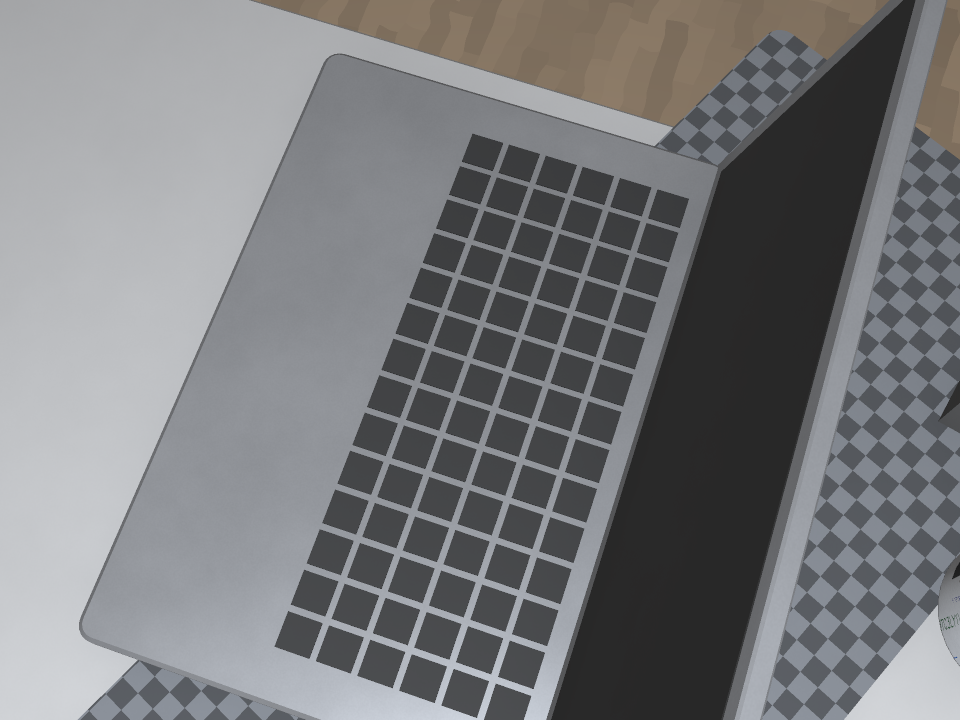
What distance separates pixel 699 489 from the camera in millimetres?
469

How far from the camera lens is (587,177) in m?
0.625

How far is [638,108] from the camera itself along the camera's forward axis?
140.8 cm

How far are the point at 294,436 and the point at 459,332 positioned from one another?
0.090 meters

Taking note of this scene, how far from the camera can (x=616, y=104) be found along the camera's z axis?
1.409 m

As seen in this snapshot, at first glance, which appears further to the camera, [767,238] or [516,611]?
[516,611]

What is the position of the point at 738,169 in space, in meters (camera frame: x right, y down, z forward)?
(0.119, -0.088, 0.590)

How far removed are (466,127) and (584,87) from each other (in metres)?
0.812

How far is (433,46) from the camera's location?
1434 mm

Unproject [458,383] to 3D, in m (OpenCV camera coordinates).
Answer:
(-0.010, 0.011, 0.592)

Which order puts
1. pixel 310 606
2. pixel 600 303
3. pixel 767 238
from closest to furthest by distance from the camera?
pixel 767 238 → pixel 310 606 → pixel 600 303

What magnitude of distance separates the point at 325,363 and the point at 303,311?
28 mm

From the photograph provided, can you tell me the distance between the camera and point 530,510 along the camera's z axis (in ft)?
1.877

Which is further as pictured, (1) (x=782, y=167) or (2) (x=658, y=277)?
(2) (x=658, y=277)

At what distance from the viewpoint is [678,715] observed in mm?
405

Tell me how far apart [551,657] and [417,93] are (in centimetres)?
28.4

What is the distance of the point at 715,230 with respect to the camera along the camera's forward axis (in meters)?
0.586
